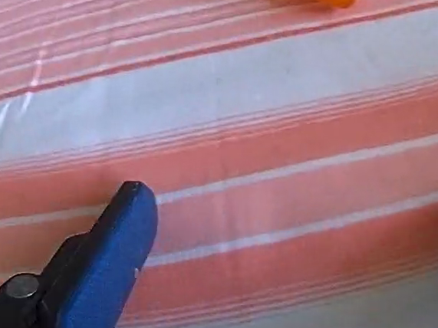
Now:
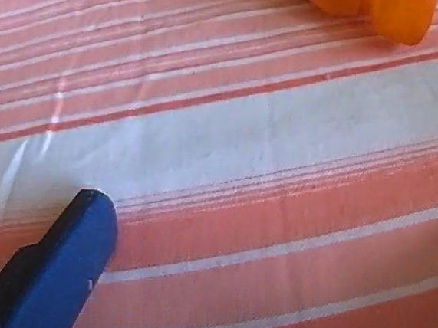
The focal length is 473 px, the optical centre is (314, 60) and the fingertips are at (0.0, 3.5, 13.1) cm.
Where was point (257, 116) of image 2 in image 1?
[205, 72]
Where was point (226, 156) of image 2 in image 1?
[177, 107]
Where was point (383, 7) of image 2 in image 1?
out of view
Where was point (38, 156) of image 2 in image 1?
[19, 114]
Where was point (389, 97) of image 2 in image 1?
[323, 54]
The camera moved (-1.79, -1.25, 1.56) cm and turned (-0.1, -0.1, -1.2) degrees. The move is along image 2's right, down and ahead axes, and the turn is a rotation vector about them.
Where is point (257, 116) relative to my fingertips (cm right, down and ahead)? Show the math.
In image 1: (205, 72)
Lens distortion: small
With the camera's turn undone = (205, 72) rotated by (0.1, 0.1, 1.2) degrees = (206, 69)
Parallax in x = 206 − 257 = -51 px
Pixels from centre = 206 − 314 = -108 px
Depth = (focal length × move right − pixels from centre × move ahead) ÷ parallax = (473 × (-1.79) − (-108) × 1.56) ÷ (-51) = (-846.67 − (-168.48)) ÷ (-51) = -678.19 ÷ (-51) = 13.3 cm
Right of the camera = (x − centre x) × depth ÷ focal length = (257 − 314) × 13.3 ÷ 473 = -1.6 cm
Down from the camera = (y − centre y) × depth ÷ focal length = (116 − 60) × 13.3 ÷ 473 = 1.6 cm
From the fingertips = (right, down, depth) − fingertips = (-1.6, 1.6, 13.3) − (0.0, 3.5, 13.1) = (-1.6, -1.9, 0.2) cm
Between the fingers? maybe
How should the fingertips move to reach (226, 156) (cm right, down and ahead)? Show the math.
In image 1: (177, 107)
Lens distortion: small
With the camera's turn undone = (177, 107) rotated by (0.1, 0.1, 1.2) degrees = (177, 103)
Parallax in y = 103 − 156 = -53 px
Pixels from centre = 103 − 60 = 43 px
Depth = (focal length × move down − pixels from centre × move ahead) ÷ parallax = (473 × (-1.25) − 43 × 1.56) ÷ (-53) = (-591.25 − 67.08) ÷ (-53) = -658.33 ÷ (-53) = 12.4 cm
Right of the camera = (x − centre x) × depth ÷ focal length = (226 − 314) × 12.4 ÷ 473 = -2.3 cm
Down from the camera = (y − centre y) × depth ÷ focal length = (156 − 60) × 12.4 ÷ 473 = 2.5 cm
From the fingertips = (right, down, depth) − fingertips = (-2.3, 2.5, 12.4) − (0.0, 3.5, 13.1) = (-2.3, -1.0, -0.7) cm
Between the fingers? maybe
